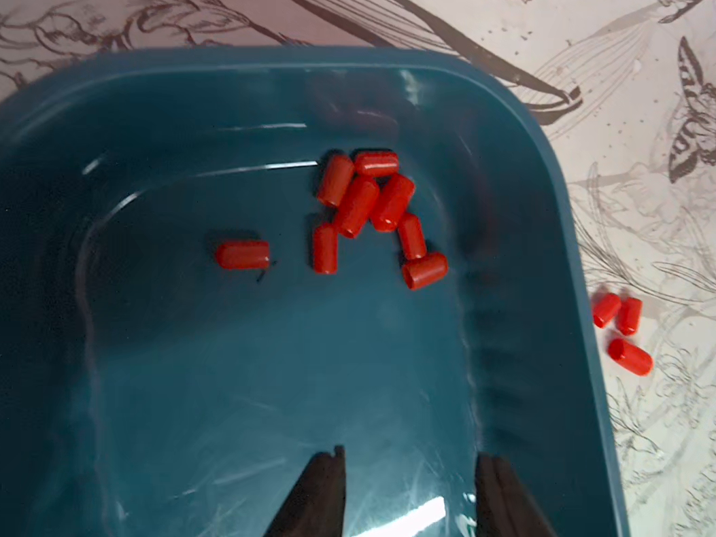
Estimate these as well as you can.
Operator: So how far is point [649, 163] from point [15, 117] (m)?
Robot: Roughly 0.276 m in a straight line.
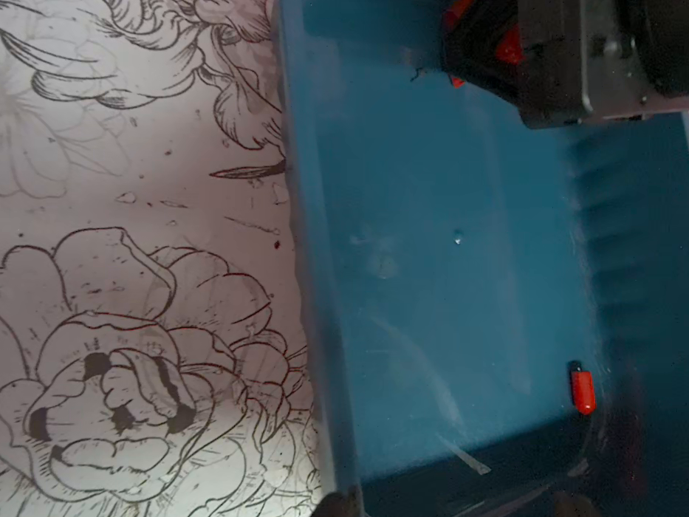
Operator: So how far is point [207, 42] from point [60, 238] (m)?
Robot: Roughly 0.078 m in a straight line.
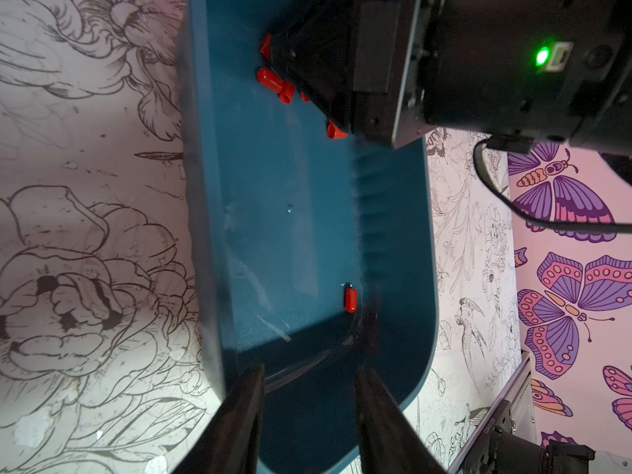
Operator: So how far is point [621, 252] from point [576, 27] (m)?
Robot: Roughly 0.678 m in a straight line.
